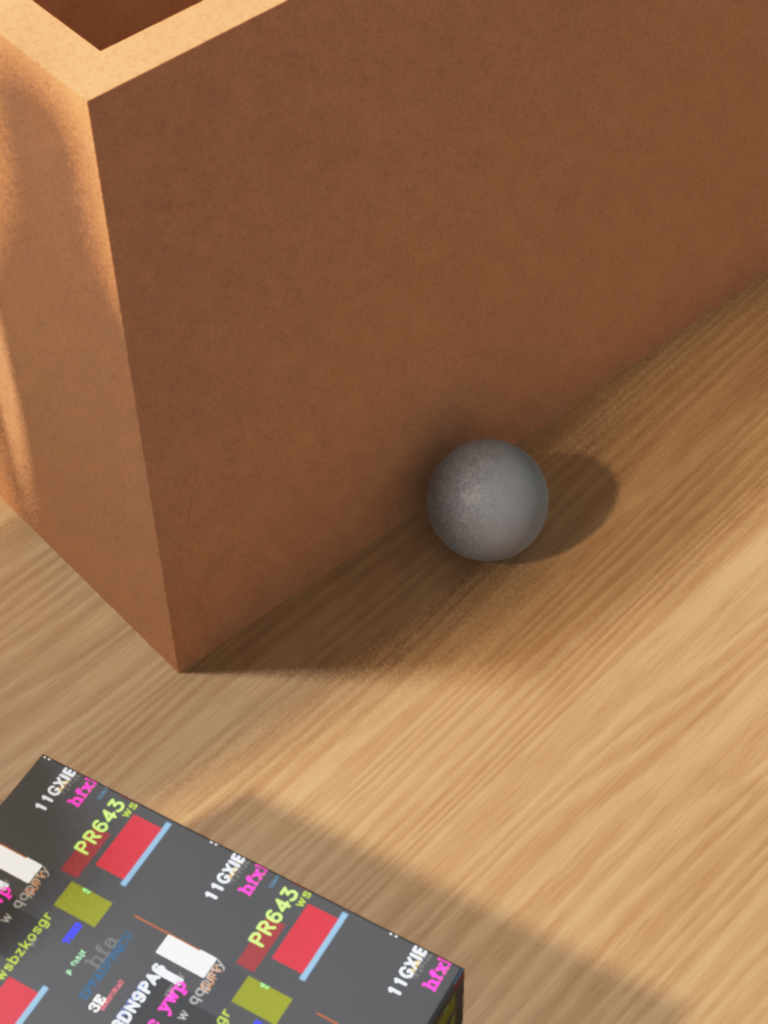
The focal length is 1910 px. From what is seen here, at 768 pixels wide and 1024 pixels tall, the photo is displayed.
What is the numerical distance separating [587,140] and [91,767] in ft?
0.802

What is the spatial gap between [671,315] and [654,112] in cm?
10.4

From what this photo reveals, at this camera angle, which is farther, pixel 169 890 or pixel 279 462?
pixel 279 462

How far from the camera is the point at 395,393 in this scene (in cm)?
59.5

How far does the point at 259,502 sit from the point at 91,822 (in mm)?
128

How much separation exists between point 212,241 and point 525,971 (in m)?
0.219

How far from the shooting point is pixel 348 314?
554 millimetres

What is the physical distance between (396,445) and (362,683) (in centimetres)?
7.7

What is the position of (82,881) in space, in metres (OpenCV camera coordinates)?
(-0.075, 0.092, 0.476)

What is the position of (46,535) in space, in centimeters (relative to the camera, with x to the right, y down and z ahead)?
(-11.2, 0.8, 63.5)

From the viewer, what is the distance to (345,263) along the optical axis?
539 mm

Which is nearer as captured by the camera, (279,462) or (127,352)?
(127,352)

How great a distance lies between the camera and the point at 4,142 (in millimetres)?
487

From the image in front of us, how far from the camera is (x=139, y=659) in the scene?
1.989 feet

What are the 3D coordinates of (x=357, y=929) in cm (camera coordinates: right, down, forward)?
(-0.6, 10.2, 46.6)

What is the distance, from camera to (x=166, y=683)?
600 millimetres

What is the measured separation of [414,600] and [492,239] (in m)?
0.120

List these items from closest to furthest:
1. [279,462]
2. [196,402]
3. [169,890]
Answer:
[169,890] < [196,402] < [279,462]

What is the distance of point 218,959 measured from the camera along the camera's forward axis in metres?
0.461

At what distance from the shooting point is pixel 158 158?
0.464 meters

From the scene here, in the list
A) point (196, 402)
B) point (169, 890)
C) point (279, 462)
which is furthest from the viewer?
point (279, 462)

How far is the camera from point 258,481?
0.572 meters
